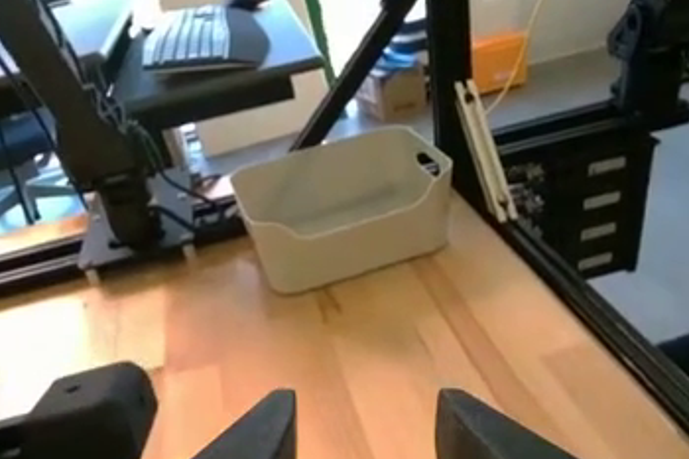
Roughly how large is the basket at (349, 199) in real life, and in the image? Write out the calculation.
Real span ≈ 18.9 cm
Edges: (250, 237), (452, 175)
Apparent span = √((452 - 250)² + (237 - 175)²) = 211 px
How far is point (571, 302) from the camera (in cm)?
51.7
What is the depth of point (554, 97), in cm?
286.2
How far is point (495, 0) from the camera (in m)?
2.914
